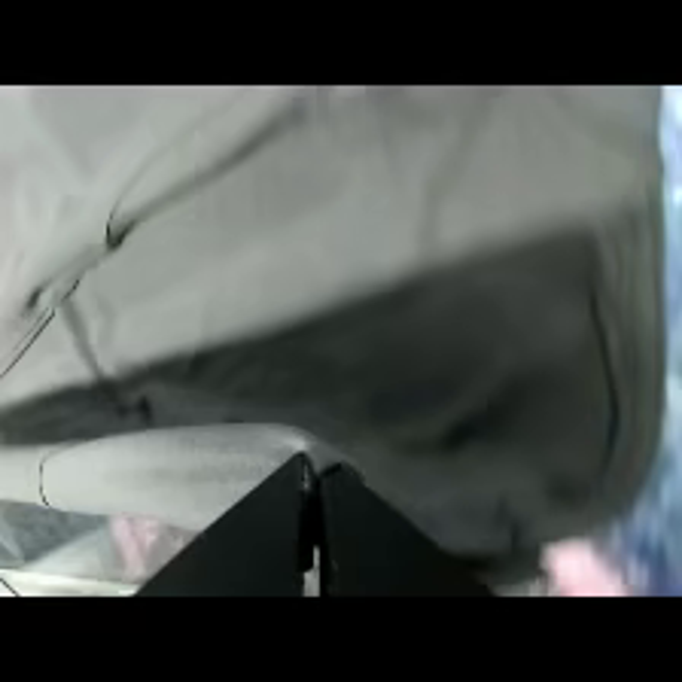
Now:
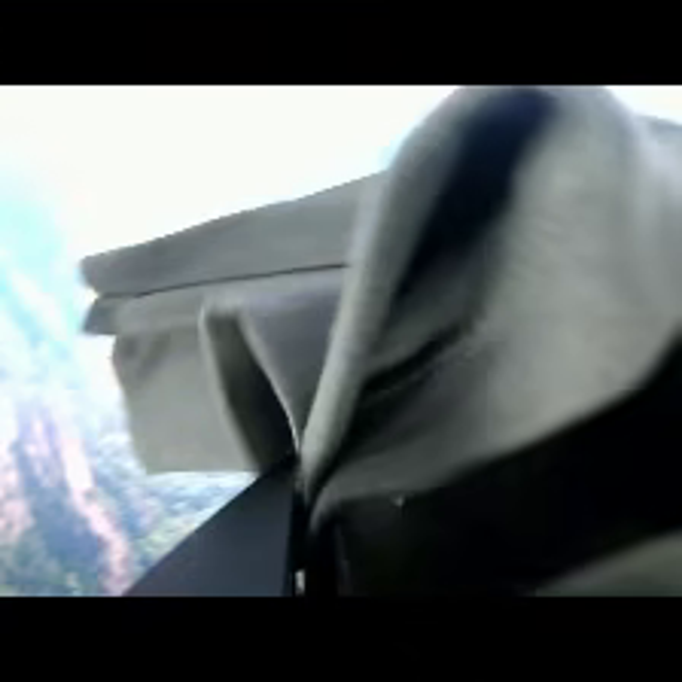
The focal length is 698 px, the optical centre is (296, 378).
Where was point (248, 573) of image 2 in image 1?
on the gripper
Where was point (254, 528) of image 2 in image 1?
on the gripper
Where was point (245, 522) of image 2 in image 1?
on the gripper
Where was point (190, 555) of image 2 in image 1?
on the gripper
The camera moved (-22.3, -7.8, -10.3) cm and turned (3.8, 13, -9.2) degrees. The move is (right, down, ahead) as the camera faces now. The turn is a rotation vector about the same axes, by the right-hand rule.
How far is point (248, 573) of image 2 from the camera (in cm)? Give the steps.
Same point in image 1: it moves with the camera, so can't triangulate
Depth: about 10.5 cm
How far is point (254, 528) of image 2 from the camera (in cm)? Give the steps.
Same point in image 1: it moves with the camera, so can't triangulate
Depth: about 12.1 cm
